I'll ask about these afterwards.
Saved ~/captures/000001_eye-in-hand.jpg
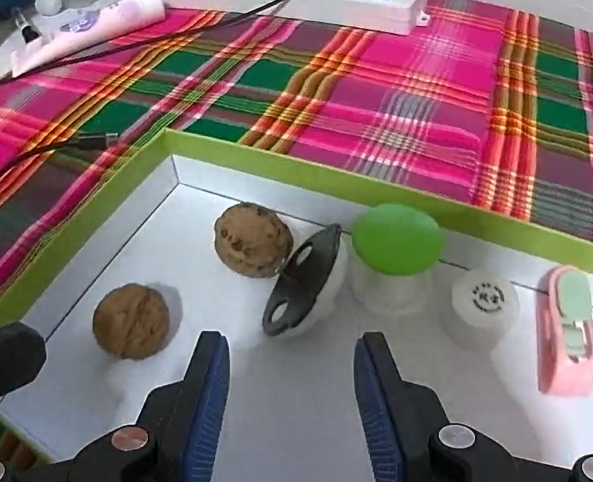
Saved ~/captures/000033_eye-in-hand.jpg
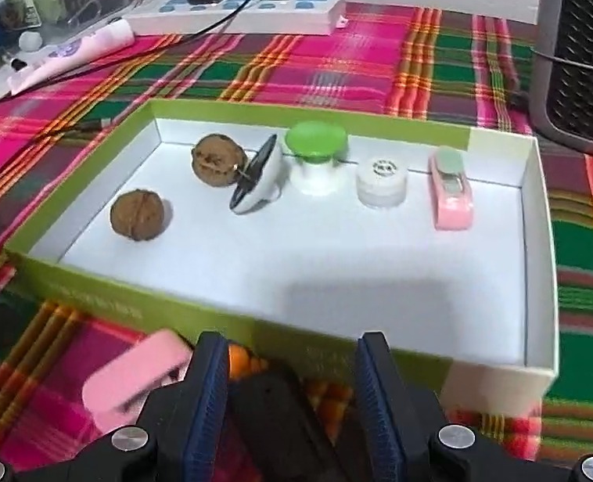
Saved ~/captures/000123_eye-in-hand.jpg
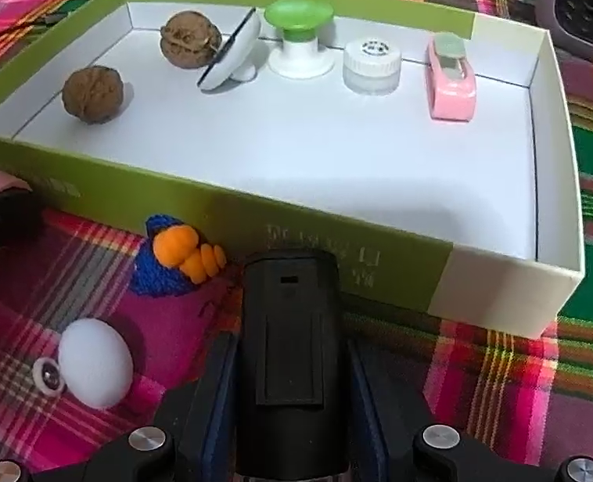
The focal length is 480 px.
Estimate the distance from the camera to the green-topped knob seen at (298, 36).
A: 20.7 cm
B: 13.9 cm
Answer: A
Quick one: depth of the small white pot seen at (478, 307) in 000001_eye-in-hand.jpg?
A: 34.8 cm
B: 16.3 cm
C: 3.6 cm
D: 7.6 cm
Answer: B
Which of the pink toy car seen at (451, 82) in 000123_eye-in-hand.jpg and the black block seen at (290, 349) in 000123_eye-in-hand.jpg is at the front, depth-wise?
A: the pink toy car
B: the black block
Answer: B
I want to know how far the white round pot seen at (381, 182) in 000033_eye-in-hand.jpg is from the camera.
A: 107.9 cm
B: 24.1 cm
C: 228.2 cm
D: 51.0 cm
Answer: B
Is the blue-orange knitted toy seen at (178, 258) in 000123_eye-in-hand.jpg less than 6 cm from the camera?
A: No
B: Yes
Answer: A
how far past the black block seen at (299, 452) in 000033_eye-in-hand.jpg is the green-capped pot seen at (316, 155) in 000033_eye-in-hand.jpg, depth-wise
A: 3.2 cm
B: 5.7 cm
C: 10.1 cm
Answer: C
